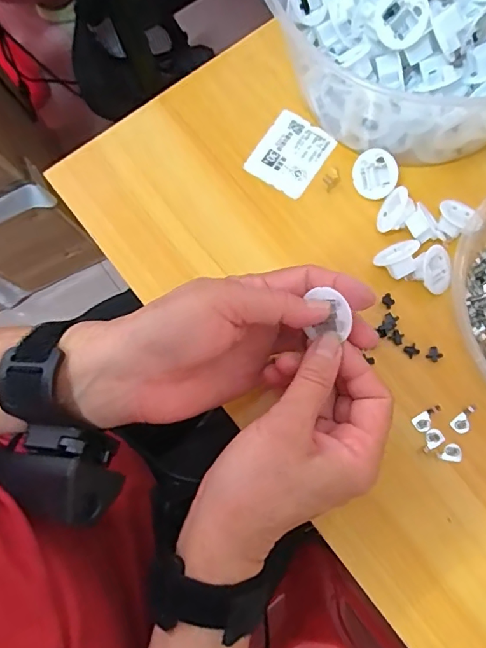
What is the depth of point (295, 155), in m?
0.36
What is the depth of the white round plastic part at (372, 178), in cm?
34.4
